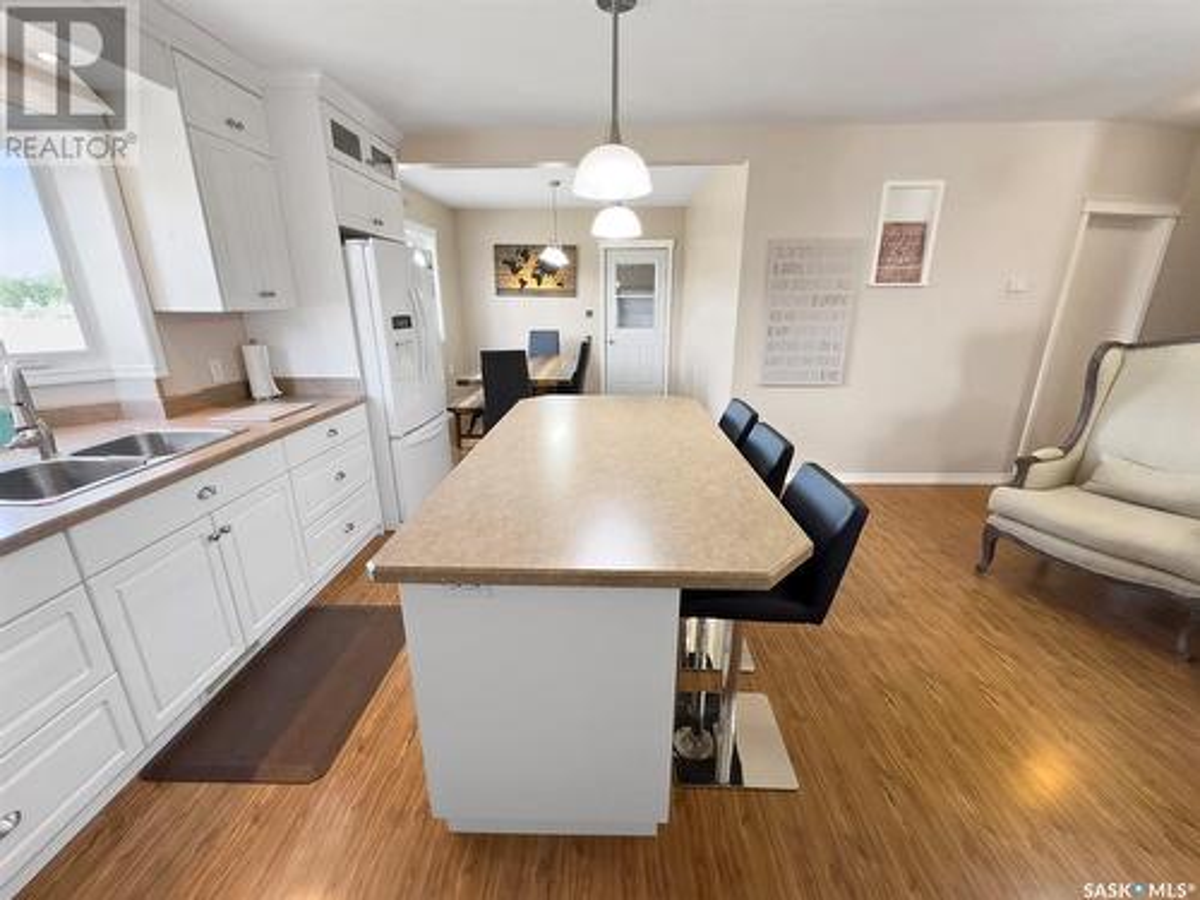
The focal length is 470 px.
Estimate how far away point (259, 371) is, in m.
2.471
